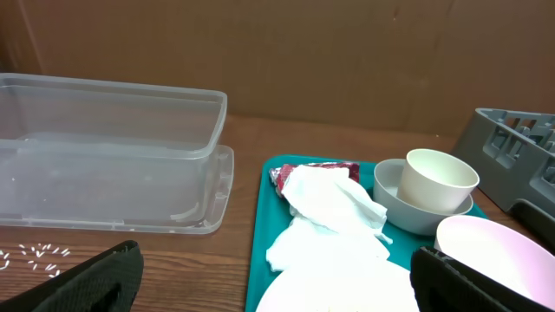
- farther from lens, the surface at (335, 287) or the surface at (392, 55): the surface at (392, 55)
- the surface at (151, 185) z-depth: 0.283 meters
- distance camera to the surface at (321, 257): 0.290 meters
